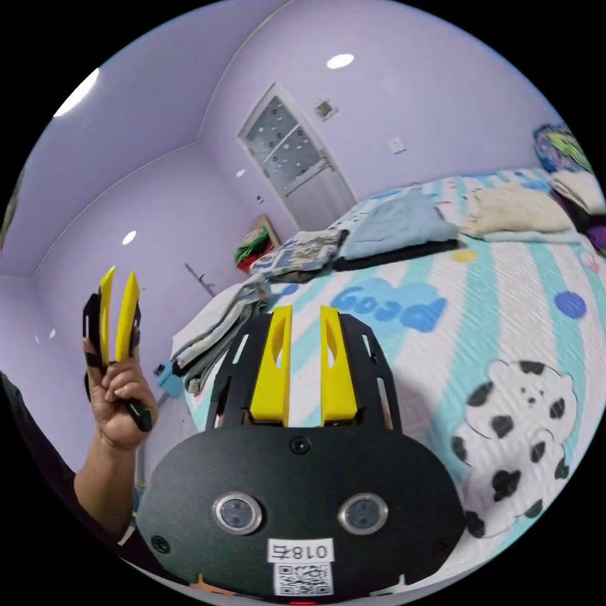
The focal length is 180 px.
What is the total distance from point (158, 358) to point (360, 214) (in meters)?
2.658

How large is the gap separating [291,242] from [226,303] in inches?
15.67

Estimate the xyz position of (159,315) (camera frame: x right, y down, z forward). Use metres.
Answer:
(-1.829, 0.054, 1.805)

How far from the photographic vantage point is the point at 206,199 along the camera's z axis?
2.022 m

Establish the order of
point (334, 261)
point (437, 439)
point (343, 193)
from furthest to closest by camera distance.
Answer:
1. point (343, 193)
2. point (334, 261)
3. point (437, 439)

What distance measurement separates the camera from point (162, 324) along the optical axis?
183.5 cm

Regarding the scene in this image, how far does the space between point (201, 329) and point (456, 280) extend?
64.9 centimetres

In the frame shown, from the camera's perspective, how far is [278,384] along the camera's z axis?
7.0cm

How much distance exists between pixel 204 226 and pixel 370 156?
7.052 ft

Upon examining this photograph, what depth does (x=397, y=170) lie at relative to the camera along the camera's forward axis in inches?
37.67

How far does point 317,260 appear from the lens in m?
0.537

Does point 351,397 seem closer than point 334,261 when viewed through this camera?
Yes

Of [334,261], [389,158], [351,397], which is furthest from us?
[389,158]

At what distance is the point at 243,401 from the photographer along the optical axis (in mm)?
63

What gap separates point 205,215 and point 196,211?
0.140m

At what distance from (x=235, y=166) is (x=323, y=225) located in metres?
1.501

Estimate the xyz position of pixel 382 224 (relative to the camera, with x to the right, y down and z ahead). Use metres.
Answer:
(0.241, -0.269, 0.490)

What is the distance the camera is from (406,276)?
1.116 ft

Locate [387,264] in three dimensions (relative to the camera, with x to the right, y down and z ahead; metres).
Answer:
(0.207, -0.116, 0.413)

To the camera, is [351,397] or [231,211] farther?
[231,211]

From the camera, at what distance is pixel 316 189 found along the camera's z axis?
150.0 centimetres

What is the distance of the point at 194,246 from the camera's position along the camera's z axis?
79.09 inches

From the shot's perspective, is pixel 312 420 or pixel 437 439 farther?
pixel 312 420
